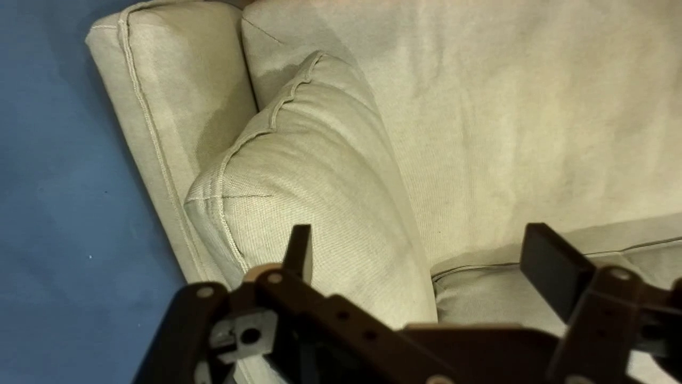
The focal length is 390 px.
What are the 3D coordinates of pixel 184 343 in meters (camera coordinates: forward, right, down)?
(0.088, -0.036, 0.034)

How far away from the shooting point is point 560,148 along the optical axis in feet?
2.12

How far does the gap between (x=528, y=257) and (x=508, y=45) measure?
504 mm

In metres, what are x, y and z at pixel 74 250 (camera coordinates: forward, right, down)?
(0.407, -0.281, 0.059)

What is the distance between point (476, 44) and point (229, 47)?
349 mm

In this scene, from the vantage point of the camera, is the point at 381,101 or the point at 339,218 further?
the point at 381,101

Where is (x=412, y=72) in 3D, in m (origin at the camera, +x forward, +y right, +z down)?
(0.582, 0.101, -0.180)

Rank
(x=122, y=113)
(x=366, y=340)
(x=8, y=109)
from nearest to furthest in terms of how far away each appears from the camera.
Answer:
(x=366, y=340) → (x=8, y=109) → (x=122, y=113)

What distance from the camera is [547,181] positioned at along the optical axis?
677 millimetres

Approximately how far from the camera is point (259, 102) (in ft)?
2.05

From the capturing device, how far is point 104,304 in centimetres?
43.7

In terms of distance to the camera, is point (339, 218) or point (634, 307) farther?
point (339, 218)

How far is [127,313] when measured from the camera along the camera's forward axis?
0.46 m

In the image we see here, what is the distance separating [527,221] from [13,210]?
0.73 meters

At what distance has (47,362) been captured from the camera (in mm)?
380

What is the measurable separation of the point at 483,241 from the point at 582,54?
13.71 inches

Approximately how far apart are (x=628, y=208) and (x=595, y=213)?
0.06 m

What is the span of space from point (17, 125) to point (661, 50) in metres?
0.81

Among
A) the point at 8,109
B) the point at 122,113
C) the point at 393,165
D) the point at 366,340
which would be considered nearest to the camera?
the point at 366,340

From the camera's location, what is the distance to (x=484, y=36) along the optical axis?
0.56 m

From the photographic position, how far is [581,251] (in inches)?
29.60

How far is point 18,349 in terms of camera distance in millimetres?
358

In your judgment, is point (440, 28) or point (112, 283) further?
point (440, 28)
